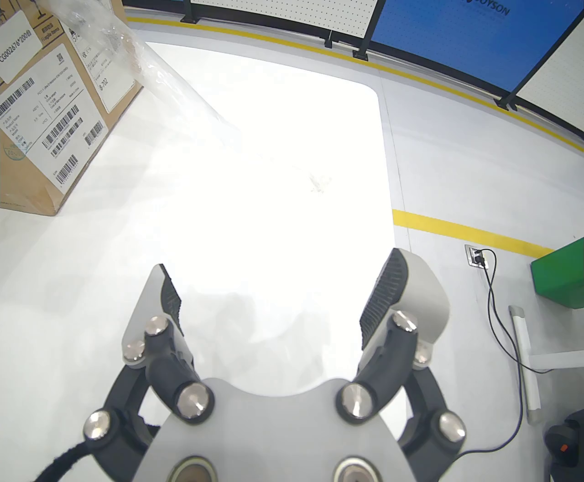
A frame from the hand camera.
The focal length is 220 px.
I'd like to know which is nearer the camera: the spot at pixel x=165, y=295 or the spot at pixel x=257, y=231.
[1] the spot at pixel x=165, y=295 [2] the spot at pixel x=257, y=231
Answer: 1
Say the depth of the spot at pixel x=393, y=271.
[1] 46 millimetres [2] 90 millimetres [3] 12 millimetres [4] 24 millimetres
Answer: 2
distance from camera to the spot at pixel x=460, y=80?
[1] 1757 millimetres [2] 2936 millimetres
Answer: 1
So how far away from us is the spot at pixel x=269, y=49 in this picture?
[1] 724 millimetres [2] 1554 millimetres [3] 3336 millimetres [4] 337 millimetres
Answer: 2
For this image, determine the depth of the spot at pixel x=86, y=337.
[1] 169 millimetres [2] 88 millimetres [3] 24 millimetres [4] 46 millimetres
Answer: 1
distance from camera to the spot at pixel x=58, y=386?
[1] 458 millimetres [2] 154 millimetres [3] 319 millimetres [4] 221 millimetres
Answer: 2
